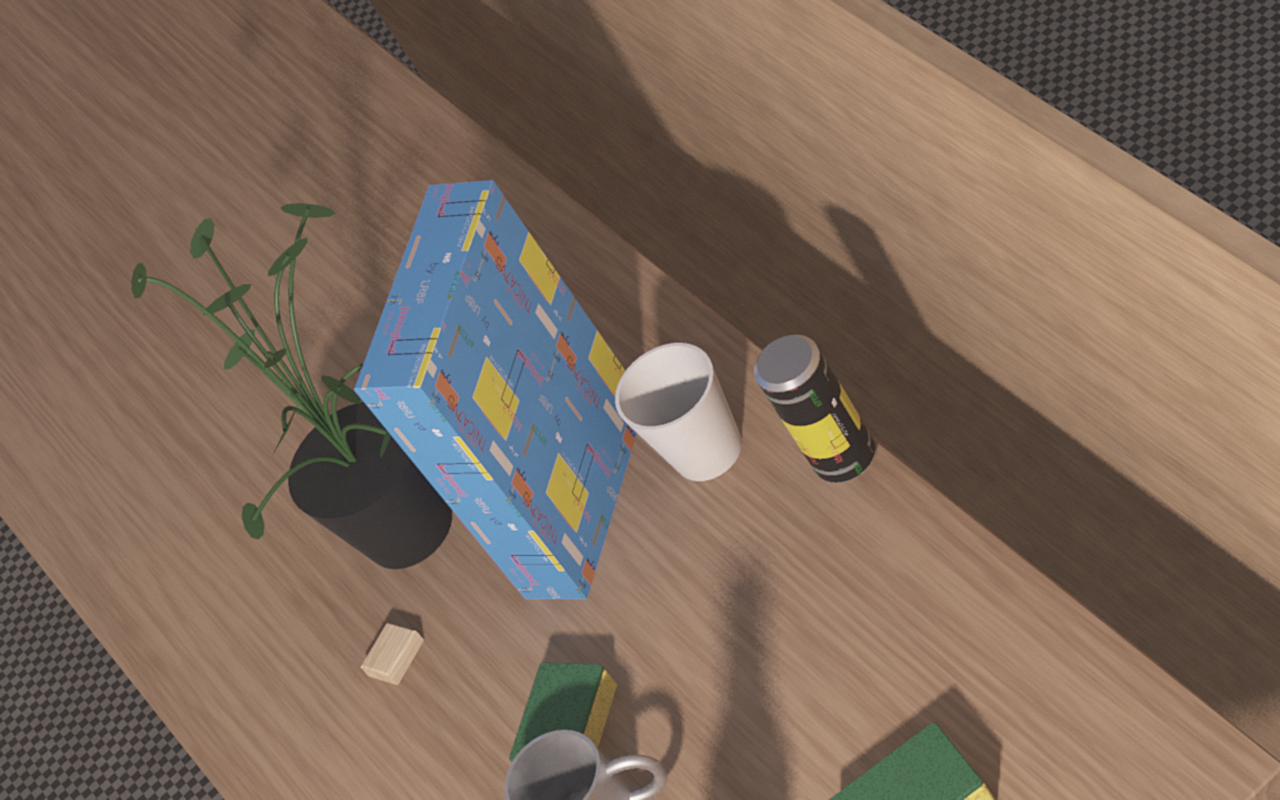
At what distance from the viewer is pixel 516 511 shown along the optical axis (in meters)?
2.205

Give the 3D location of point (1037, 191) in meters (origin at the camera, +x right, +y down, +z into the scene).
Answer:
(0.269, -0.141, 1.937)

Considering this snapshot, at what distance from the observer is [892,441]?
9.702 feet

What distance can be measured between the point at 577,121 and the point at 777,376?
0.946 meters

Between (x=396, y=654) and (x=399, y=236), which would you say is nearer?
(x=396, y=654)

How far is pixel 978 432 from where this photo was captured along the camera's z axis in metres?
2.610

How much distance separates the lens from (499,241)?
2.192 metres

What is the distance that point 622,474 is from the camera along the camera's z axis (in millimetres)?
2355

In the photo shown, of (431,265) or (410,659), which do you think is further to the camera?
(410,659)

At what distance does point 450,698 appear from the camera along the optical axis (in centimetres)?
229.5

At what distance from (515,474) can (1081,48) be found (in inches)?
60.22

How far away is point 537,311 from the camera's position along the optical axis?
7.349 ft

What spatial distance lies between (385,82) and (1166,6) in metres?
1.144

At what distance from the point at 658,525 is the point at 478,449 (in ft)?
0.714

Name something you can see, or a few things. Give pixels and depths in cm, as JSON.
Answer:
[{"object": "sponge", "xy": [566, 702], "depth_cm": 220.3}, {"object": "block", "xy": [392, 653], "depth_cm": 232.4}]

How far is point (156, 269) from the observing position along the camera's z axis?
2763mm

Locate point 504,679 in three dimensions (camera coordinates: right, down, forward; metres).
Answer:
(-0.108, 0.223, 2.283)

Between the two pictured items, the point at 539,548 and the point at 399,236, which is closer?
the point at 539,548
